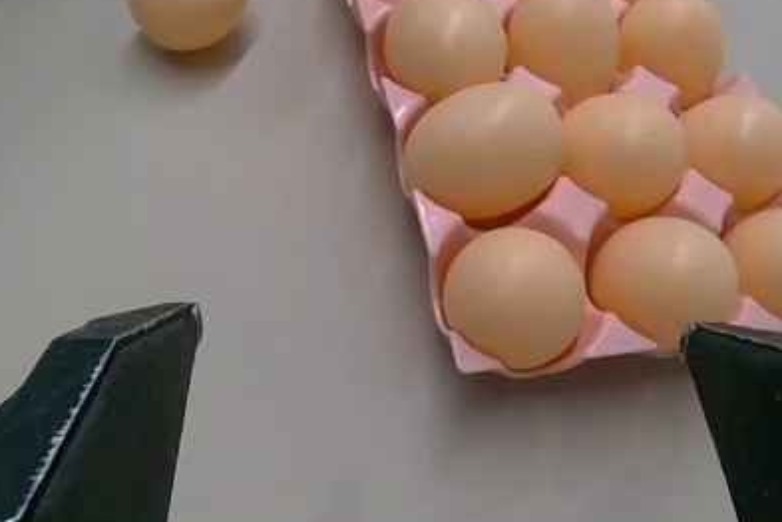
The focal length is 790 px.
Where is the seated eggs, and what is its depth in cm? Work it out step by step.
Position in the image: (560, 30)
Edge pixels: (519, 0), (616, 70)
Span in the image = √((616 - 519)² + (70 - 0)²) = 120 px
Actual span ≈ 4.1 cm
Depth = focal length × actual span / span in the image = 790 × 4.1 / 120 = 27.0 cm
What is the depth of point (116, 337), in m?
0.076
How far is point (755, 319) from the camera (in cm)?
23.3
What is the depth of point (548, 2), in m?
0.267
